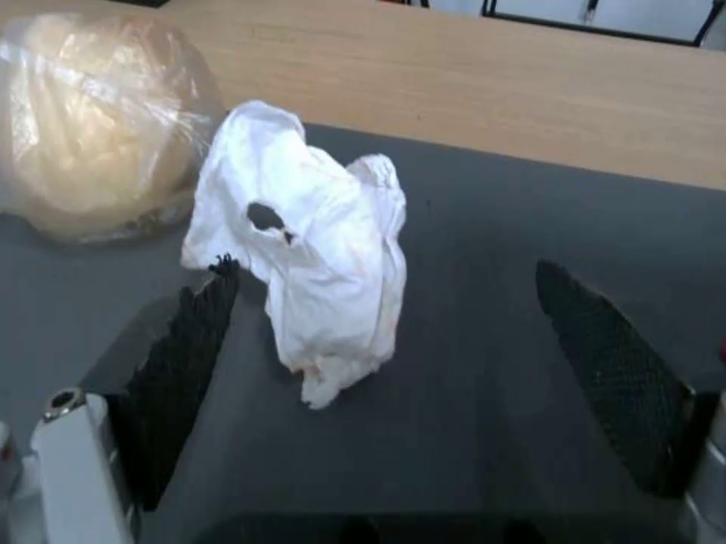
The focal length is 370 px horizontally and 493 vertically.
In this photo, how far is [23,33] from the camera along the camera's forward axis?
13.7 centimetres

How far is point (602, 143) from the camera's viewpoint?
25.9 centimetres

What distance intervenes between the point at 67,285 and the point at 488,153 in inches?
8.59

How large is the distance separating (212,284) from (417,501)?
75mm

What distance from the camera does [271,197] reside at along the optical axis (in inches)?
4.57

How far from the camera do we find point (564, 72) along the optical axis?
33.9 cm

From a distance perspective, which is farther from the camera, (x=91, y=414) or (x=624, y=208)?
(x=624, y=208)

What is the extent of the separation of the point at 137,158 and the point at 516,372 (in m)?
0.154

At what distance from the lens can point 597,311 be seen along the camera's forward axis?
0.316ft

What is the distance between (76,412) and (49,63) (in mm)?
120

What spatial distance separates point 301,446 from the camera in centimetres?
11.4

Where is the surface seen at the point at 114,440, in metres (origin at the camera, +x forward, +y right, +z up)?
(0.068, -0.046, -0.024)

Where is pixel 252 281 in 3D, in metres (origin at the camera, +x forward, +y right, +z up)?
(0.150, -0.045, -0.004)

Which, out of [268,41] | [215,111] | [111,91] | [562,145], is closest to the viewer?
[111,91]

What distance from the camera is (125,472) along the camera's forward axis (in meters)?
0.070

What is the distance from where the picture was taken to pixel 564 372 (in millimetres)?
138

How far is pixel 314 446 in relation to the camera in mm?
114

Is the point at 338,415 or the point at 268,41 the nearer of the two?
the point at 338,415

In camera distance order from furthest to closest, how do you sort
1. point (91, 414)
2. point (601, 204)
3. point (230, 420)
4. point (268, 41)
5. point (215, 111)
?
point (268, 41) > point (601, 204) > point (215, 111) > point (230, 420) > point (91, 414)

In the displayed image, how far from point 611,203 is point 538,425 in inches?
5.35

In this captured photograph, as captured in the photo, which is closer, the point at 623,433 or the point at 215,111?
the point at 623,433

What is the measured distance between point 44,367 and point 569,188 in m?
0.249

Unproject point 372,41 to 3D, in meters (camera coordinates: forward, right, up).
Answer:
(0.347, 0.008, 0.160)
